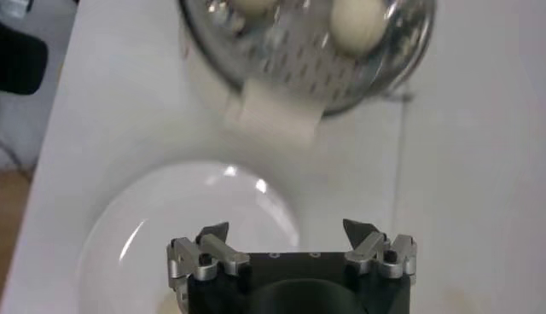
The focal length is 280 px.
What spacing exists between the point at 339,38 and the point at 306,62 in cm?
5.2

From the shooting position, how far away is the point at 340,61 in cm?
35.9

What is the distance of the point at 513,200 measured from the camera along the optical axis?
380mm

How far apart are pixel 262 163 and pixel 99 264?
27.2cm

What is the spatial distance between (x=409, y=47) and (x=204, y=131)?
306mm

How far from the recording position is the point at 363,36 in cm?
33.7

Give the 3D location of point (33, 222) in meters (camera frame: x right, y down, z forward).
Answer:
(-0.314, 0.078, 0.362)

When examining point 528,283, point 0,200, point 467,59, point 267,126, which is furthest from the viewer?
point 0,200

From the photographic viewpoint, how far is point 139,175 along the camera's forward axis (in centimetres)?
40.9

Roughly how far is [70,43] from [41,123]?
574 mm

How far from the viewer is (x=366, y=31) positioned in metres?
0.334

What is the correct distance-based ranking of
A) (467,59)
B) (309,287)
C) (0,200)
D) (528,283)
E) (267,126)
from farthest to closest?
1. (0,200)
2. (467,59)
3. (528,283)
4. (267,126)
5. (309,287)

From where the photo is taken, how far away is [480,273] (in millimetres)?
405

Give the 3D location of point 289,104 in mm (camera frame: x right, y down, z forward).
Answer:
(14, -57, 276)

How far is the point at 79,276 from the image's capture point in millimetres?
356

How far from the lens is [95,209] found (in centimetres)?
38.7

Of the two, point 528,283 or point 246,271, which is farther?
point 528,283

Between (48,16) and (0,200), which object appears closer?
(48,16)

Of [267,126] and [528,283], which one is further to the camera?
[528,283]

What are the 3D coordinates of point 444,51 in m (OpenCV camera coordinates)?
(0.325, -0.211, 0.533)

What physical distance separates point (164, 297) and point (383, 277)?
1.180 feet

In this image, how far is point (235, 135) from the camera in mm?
461

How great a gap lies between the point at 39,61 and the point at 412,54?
3.136 feet
